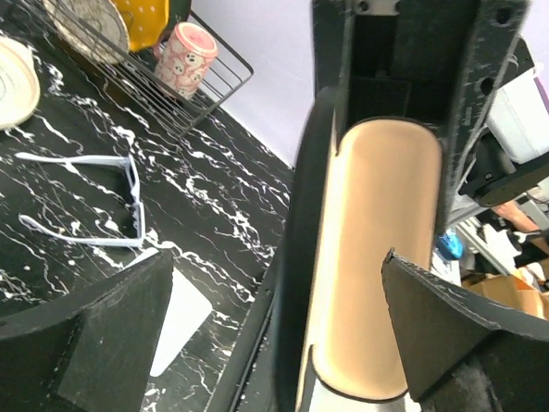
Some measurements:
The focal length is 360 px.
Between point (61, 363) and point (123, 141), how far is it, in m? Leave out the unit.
0.610
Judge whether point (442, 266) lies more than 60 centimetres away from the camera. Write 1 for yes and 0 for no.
1
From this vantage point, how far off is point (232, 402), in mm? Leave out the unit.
503
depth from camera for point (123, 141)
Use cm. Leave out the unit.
62.6
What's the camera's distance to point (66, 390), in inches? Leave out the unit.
3.0
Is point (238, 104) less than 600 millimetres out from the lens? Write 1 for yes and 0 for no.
0
